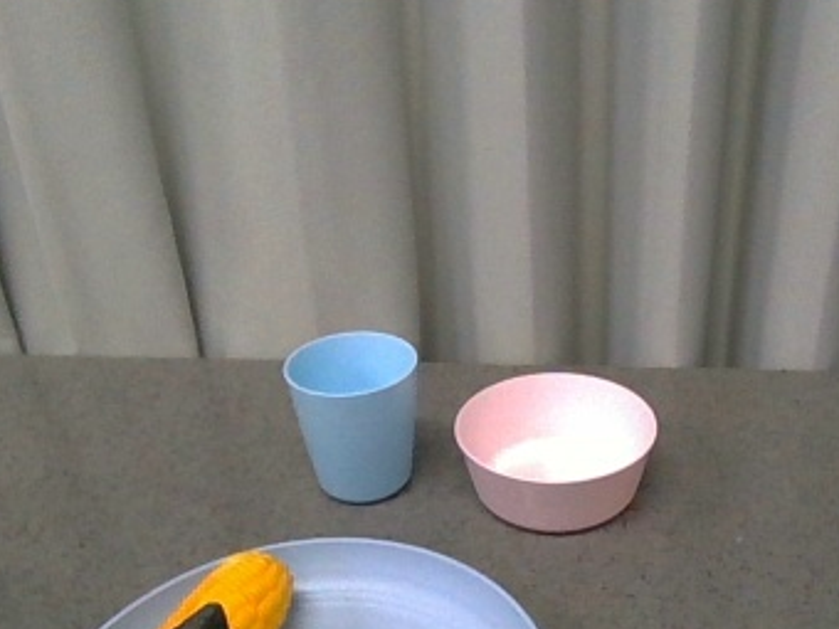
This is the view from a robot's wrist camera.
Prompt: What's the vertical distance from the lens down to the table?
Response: 345 mm.

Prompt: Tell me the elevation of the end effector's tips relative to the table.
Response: 275 mm.

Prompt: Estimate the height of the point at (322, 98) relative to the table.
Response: 202 mm.

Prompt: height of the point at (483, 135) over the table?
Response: 173 mm.

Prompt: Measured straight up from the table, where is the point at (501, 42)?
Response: 233 mm.

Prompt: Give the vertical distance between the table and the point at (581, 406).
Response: 25 mm.

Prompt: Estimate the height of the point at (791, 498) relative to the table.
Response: 0 mm.

